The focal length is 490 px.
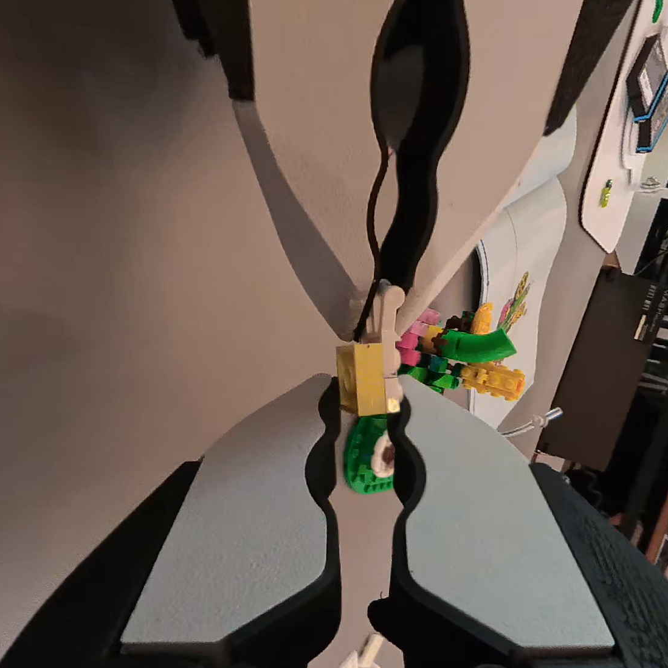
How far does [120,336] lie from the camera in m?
0.155

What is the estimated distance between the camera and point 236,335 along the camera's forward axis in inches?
7.41

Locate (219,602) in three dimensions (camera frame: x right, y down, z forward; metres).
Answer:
(-0.016, 0.038, 0.065)

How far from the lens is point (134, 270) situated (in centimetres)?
15.5

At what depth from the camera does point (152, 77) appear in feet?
0.496

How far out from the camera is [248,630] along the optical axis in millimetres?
60

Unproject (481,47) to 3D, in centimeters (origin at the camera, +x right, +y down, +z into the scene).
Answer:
(2.7, -5.0, 9.6)

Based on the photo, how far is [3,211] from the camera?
0.130 meters

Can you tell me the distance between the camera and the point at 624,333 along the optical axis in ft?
2.027

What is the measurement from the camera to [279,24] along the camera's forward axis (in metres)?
0.088

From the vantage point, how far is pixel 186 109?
0.523 feet

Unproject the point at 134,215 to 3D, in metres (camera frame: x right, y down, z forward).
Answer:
(-0.057, -0.031, 0.153)
